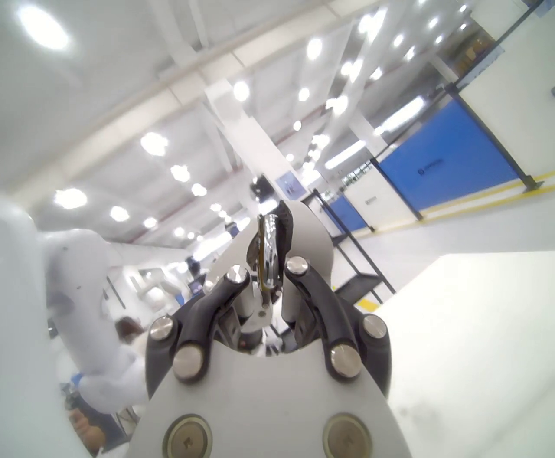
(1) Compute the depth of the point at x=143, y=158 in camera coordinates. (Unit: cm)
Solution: Approx. 450 cm
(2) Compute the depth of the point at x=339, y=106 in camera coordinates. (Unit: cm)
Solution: Approx. 637 cm
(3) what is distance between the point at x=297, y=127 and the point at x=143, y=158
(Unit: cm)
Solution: Approx. 451 cm
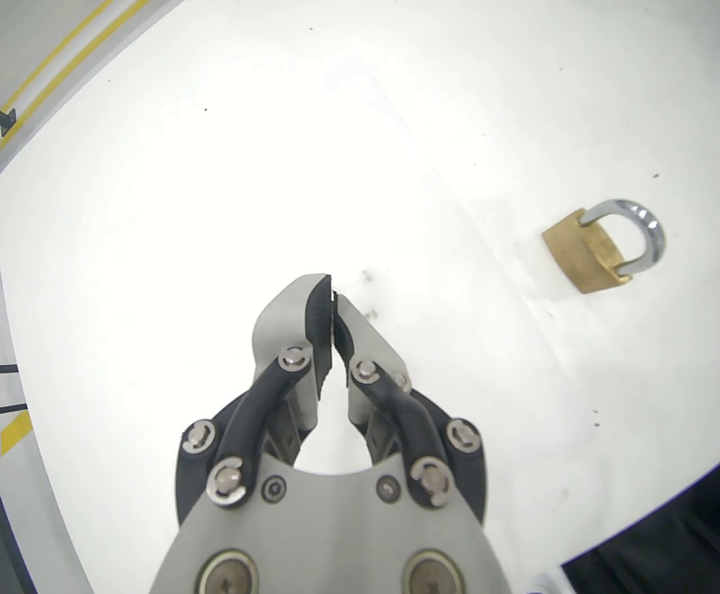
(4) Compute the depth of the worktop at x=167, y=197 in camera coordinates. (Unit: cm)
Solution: Approx. 23 cm
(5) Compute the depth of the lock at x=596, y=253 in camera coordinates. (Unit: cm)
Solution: Approx. 13 cm
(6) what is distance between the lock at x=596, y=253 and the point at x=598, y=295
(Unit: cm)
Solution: Approx. 4 cm
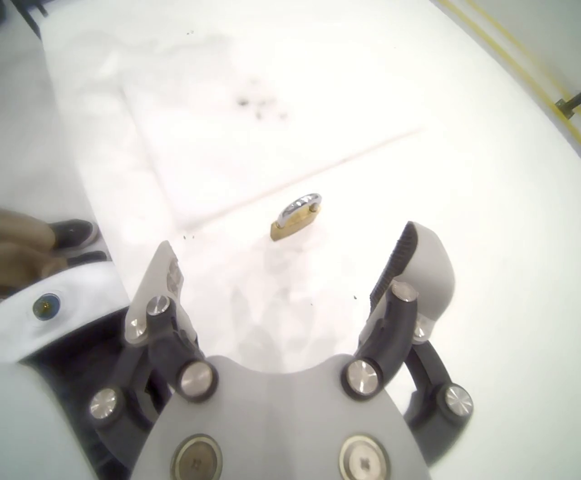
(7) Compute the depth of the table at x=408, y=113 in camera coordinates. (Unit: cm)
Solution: Approx. 27 cm
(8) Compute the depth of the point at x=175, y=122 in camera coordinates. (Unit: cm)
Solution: Approx. 23 cm
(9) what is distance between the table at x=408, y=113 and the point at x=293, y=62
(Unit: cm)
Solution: Approx. 16 cm
